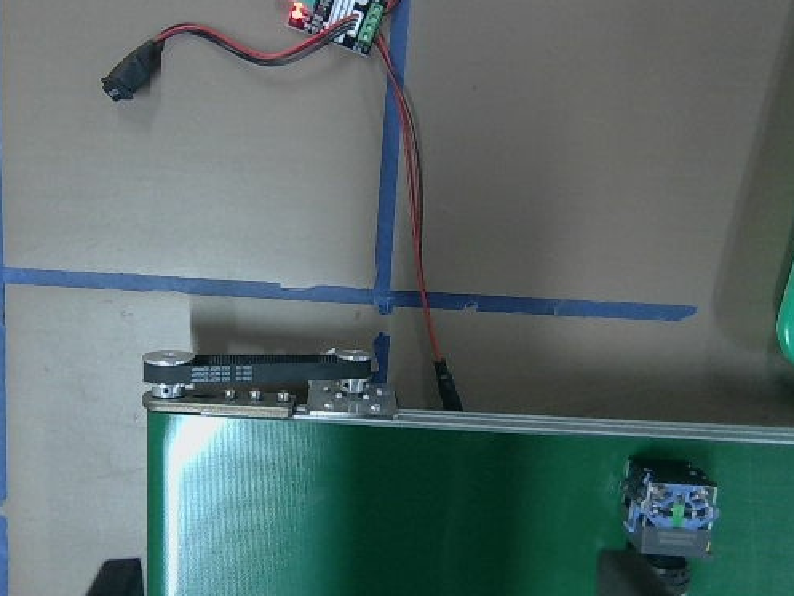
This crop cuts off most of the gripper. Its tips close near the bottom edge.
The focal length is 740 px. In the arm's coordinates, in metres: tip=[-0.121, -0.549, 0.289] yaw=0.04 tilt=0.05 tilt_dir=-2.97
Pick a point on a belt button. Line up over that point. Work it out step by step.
Belt button: at (674, 520)
Where the gripper would land: (353, 350)
Gap right in the picture ≈ 0.155 m
Gap up in the picture ≈ -0.075 m
Picture right, in the arm's axes = (cos(yaw), sin(yaw)) = (cos(0.04), sin(0.04)) = (0.999, 0.040)
Picture up, in the arm's axes = (-sin(yaw), cos(yaw)) = (-0.040, 0.999)
Move = gap right × picture right + gap up × picture up = 0.155 × (0.999, 0.040) + (-0.075) × (-0.040, 0.999) = (0.158, -0.069) m
Target = tip + move = (-0.121, -0.549) + (0.158, -0.069) = (0.037, -0.618) m
Length of the move = √(0.158² + (-0.069)²) = 0.172 m
Lined up to begin with (within 0.02 m)? 0.172 ≥ 0.02, so no
